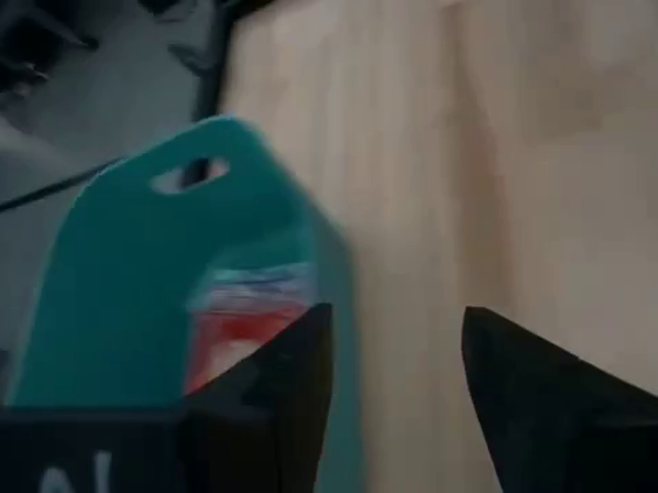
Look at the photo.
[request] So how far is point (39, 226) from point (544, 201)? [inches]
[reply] 104.6
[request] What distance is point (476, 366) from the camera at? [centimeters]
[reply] 9.2
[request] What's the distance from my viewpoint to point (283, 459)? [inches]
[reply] 2.4
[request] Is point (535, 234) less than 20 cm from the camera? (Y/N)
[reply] N
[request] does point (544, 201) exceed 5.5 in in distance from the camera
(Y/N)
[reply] Y
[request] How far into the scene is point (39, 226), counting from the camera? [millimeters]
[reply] 2379
